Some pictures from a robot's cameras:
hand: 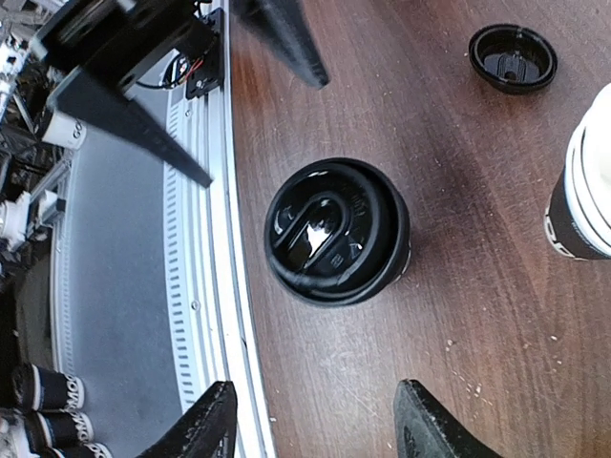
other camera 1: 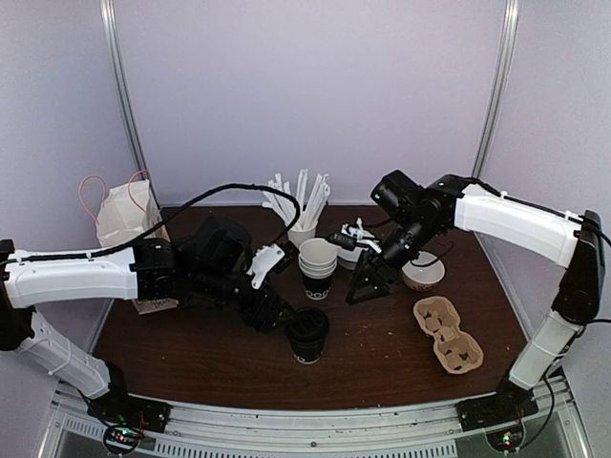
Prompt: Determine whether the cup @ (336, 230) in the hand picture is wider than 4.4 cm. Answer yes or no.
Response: Yes.

